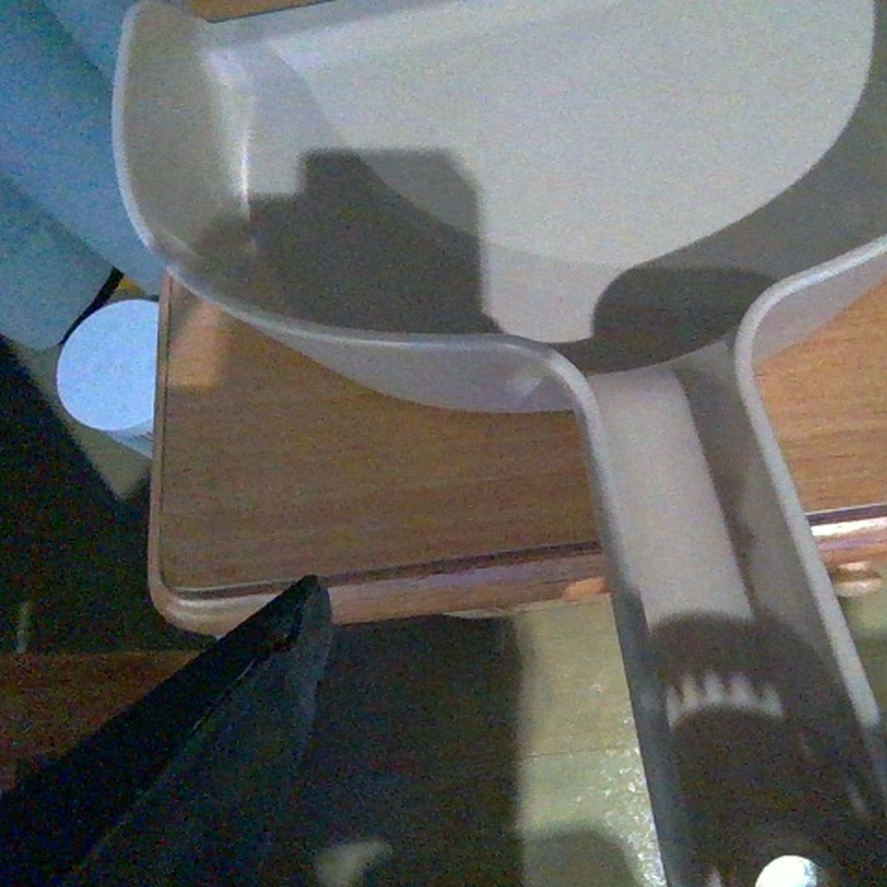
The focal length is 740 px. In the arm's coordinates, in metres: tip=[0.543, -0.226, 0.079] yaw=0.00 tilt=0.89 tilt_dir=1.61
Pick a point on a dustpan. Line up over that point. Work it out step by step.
Dustpan: pixel (523, 150)
Spot straight below the gripper: (620, 610)
Offset right in the picture: about -0.023 m
Offset up in the picture: about 0.146 m
Picture right, in the arm's axes = (cos(yaw), sin(yaw)) = (cos(0.00), sin(0.00)) = (1.000, 0.000)
Picture up, in the arm's axes = (-sin(yaw), cos(yaw)) = (0.000, 1.000)
Move = offset right * picture right + offset up * picture up = -0.023 * (1.000, 0.000) + 0.146 * (0.000, 1.000) = (-0.023, 0.146) m
Goal = tip + move = (0.543, -0.226) + (-0.023, 0.146) = (0.520, -0.080) m
Length of the move = sqrt((-0.023)^2 + 0.146^2) = 0.148 m
Already lined up (within 0.02 m)? 0.148 >= 0.02, so no
